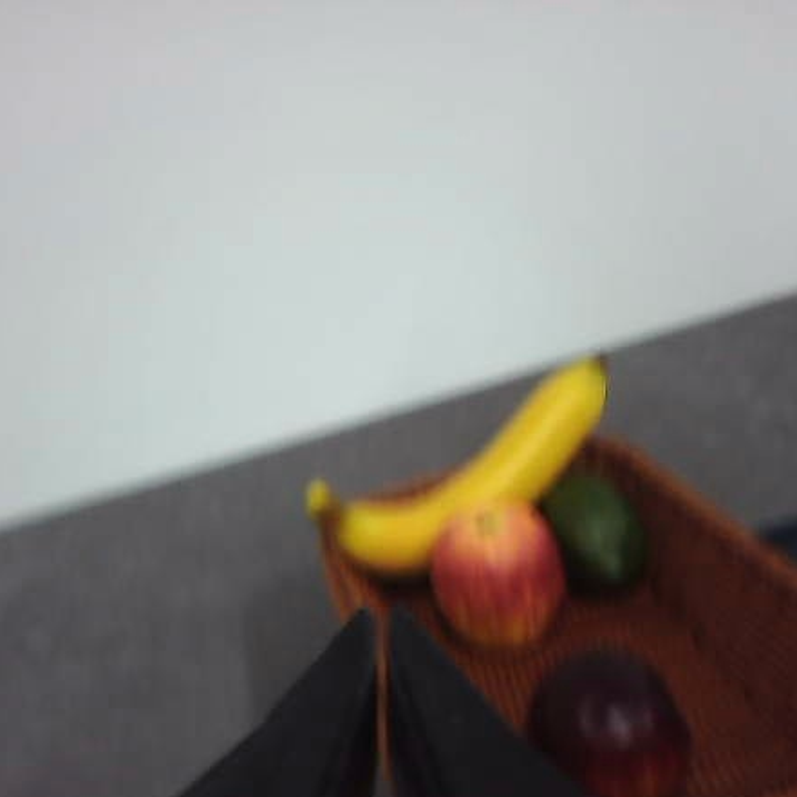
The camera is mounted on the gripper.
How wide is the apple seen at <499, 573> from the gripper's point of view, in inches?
My estimate is 2.6 inches.
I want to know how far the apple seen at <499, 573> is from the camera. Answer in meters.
I'd estimate 0.390 meters.
